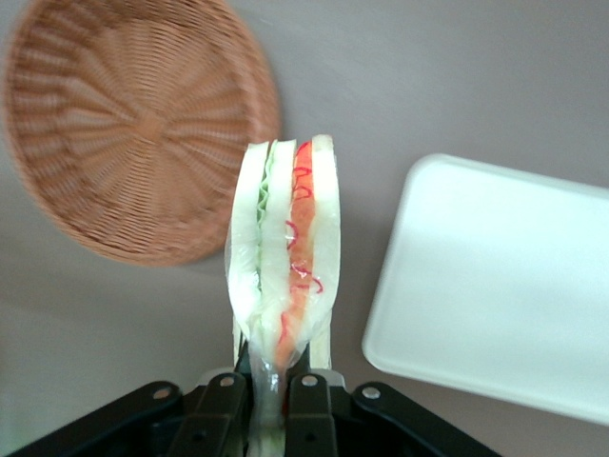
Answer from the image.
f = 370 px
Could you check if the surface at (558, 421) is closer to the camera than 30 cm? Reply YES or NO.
NO
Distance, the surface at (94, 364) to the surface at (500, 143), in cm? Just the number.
58
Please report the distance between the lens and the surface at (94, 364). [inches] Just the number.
20
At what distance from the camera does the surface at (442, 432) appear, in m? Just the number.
0.09
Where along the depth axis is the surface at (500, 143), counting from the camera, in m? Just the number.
0.39
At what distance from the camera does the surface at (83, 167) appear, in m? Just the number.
0.42
